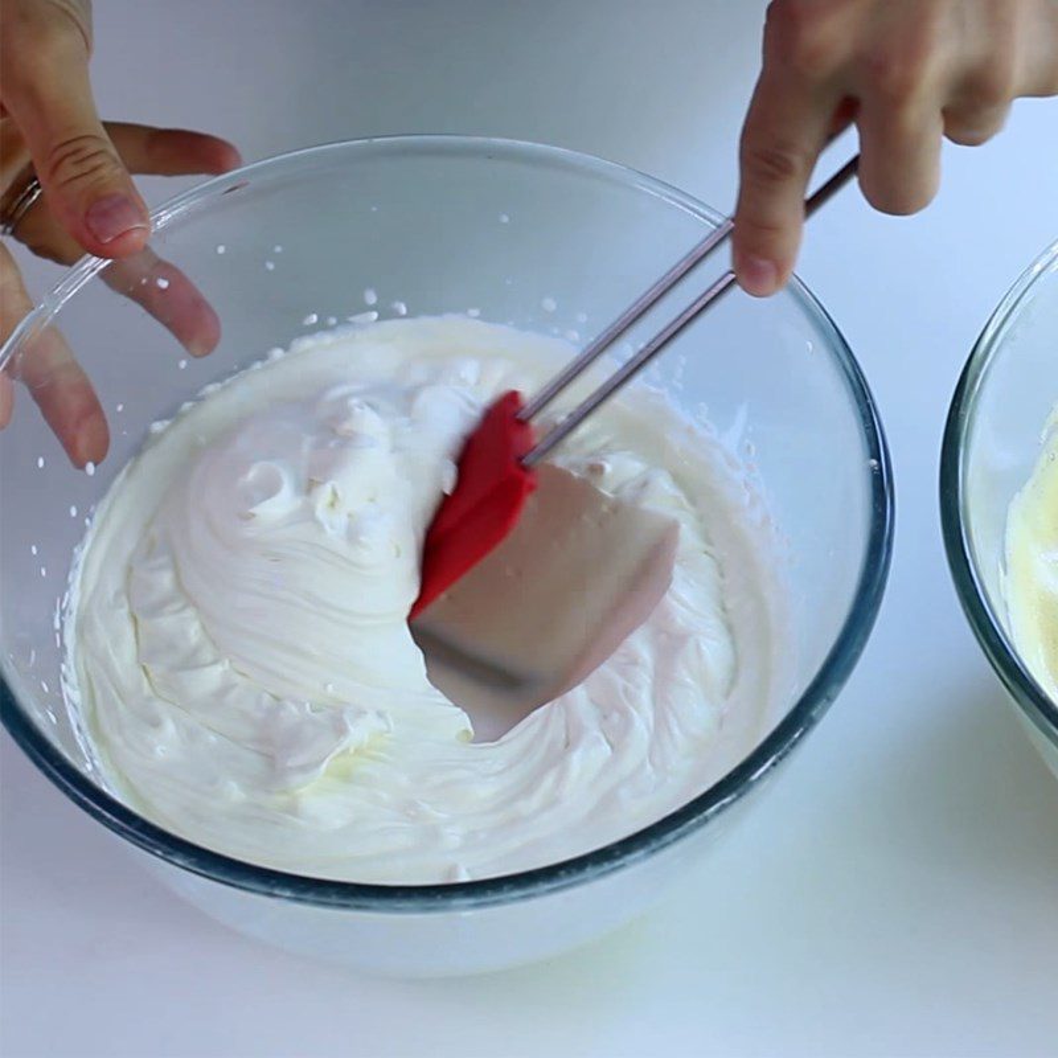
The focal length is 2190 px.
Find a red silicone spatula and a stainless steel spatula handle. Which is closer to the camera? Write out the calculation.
Red silicone spatula: at (549, 534), depth ≈ 63.1 cm
Stainless steel spatula handle: at (657, 337), depth ≈ 56.2 cm
Compare the depths: 56.2 < 63.1
Answer: stainless steel spatula handle
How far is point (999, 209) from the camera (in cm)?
72.2
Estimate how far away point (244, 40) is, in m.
0.788
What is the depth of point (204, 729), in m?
0.598
